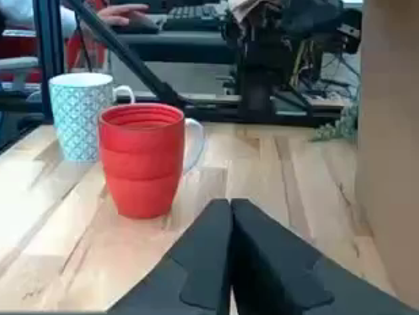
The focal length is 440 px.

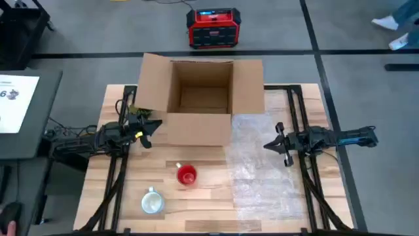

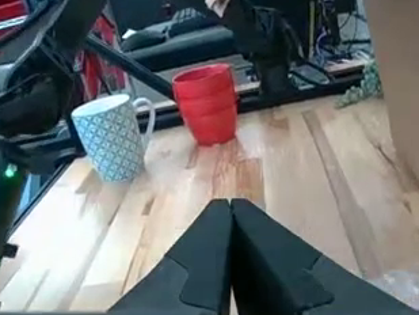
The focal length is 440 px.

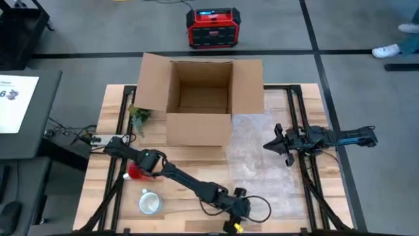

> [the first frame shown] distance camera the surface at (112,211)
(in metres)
About 0.468 m from the camera.
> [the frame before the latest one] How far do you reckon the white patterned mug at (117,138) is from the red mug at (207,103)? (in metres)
My estimate is 0.141 m.
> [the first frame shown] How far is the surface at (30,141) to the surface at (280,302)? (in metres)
roughly 0.644 m
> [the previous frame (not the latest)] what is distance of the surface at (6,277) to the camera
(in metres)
Looks like 0.455 m.
